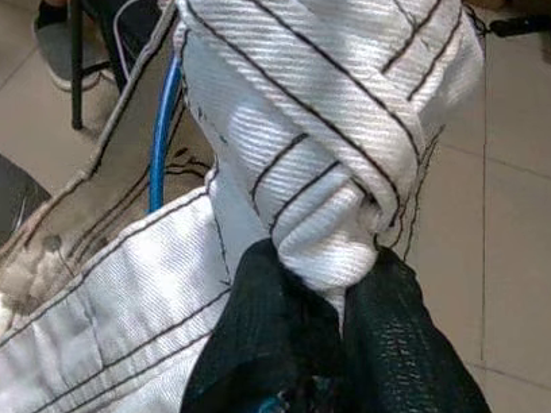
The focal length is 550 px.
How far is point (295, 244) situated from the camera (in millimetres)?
71

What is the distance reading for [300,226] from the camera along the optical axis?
70mm

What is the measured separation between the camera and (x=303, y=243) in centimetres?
7.1

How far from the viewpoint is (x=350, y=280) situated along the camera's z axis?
0.071 metres

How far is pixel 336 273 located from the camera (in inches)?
2.80

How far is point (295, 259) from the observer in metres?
0.072

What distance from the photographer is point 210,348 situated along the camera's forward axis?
0.065 meters
